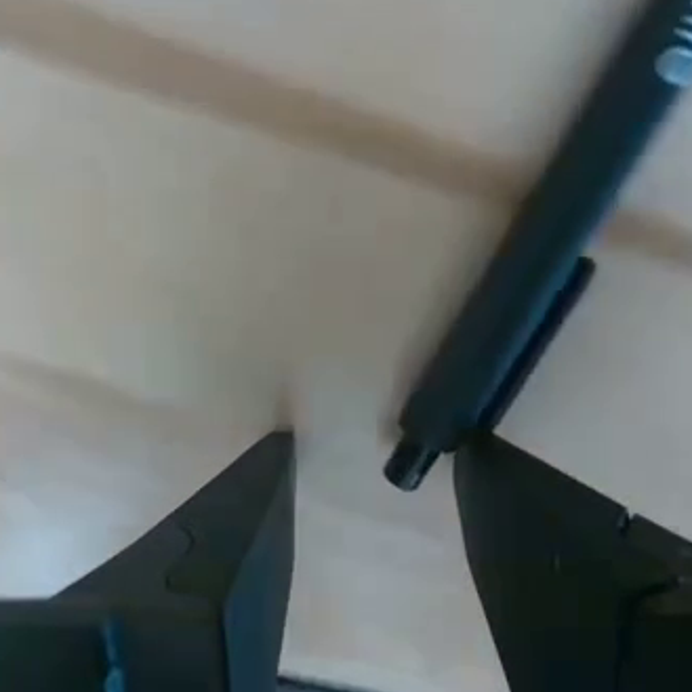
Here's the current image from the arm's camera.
<question>Which direction and how far sideways to align the fingertips with the black pen at (560, 228), in m?</question>
<answer>Right: 0.023 m</answer>
<question>Give the vertical distance between the gripper's pointing direction and the black pen at (560, 228) in the hand-mounted camera view. (in m)</question>
<answer>Up: 0.037 m</answer>
